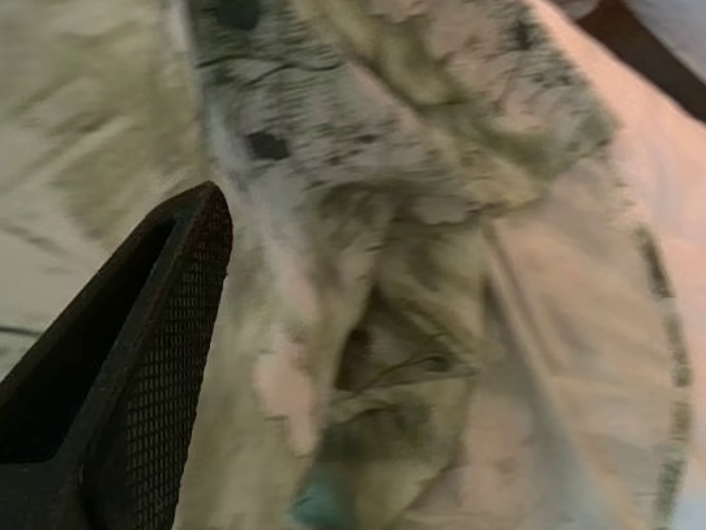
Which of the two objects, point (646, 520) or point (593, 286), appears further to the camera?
point (593, 286)

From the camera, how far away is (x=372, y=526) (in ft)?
1.10

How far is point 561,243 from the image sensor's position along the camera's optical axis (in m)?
0.44

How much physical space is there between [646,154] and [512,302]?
177 mm

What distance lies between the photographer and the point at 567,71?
18.35 inches

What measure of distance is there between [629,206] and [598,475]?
179mm

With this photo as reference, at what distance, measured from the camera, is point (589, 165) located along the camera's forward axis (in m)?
0.47

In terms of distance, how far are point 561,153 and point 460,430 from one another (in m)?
0.19

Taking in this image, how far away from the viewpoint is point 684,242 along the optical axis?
1.527ft

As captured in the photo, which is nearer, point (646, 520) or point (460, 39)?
point (646, 520)

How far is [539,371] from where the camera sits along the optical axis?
14.59 inches

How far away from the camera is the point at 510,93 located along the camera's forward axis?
46.7cm

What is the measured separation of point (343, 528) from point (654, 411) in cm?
15.5

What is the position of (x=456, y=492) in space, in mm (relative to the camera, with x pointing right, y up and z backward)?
(44, -94, -348)

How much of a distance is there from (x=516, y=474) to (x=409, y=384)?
5.9 cm

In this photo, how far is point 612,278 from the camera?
0.43 m

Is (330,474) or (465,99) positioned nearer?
(330,474)

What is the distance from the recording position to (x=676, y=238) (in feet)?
1.53

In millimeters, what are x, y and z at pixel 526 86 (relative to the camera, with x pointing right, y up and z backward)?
(100, 102, -468)

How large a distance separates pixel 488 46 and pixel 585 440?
0.21 m

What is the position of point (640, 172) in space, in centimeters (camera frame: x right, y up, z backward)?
(17.5, 5.6, -49.2)
